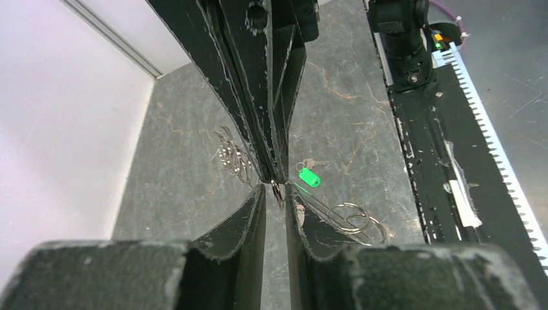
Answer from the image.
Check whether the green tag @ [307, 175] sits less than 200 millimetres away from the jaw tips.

No.

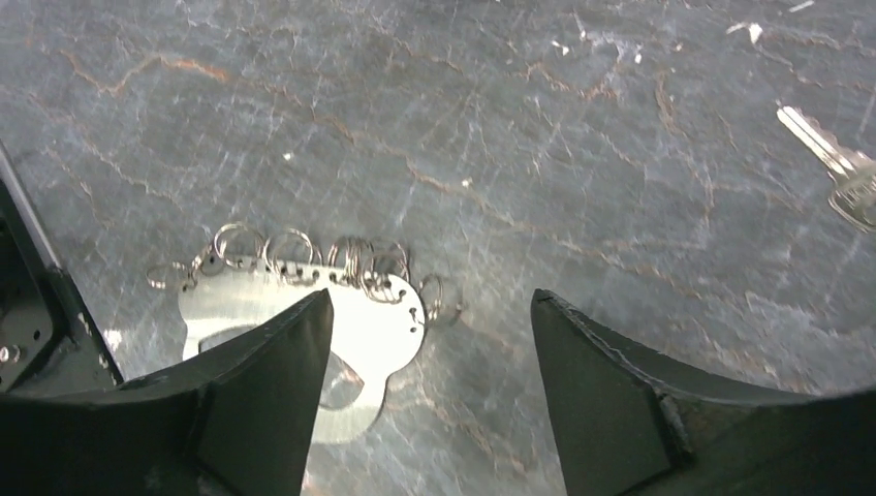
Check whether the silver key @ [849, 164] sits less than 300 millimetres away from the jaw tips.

Yes.

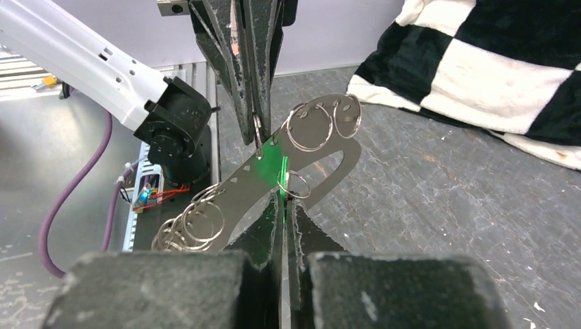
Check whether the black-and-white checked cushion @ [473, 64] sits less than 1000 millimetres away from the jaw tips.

Yes.

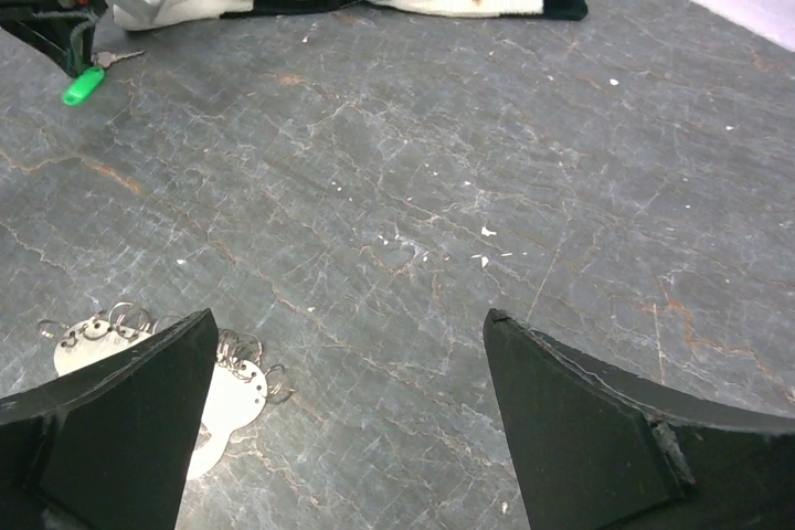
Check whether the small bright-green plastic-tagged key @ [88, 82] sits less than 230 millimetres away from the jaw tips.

No.

